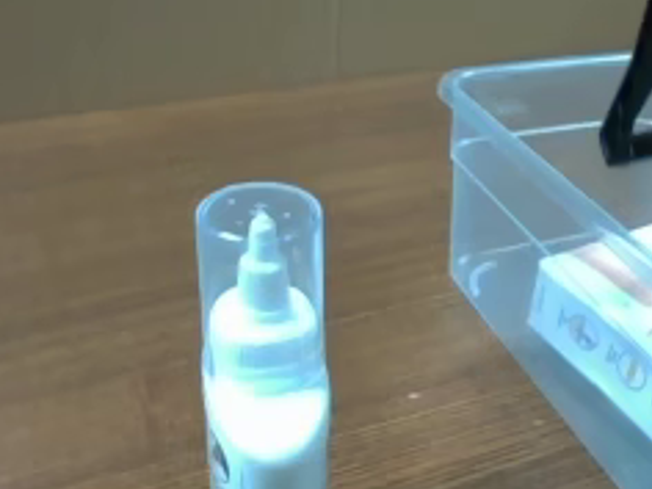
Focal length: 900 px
### How far off is pixel [183, 283] from whoever took this picture in mm? No need to be exact. Leave out the unit.
430

### Which is the closer of the two, pixel [175, 341] or pixel [169, 446]?
pixel [169, 446]

### How far from the camera would you say pixel [285, 407] is in mm? No need to be exact. Leave out the unit.
209

### depth of pixel [639, 296]
I need it in mm. No need to be exact. Leave out the unit.
279

### Let me know the depth of pixel [440, 12]. I need it in mm. No need to be exact. Leave out the unit.
651

### Need depth of pixel [614, 484] from the camera. I need it in mm. No need to be exact. Leave out the unit.
319

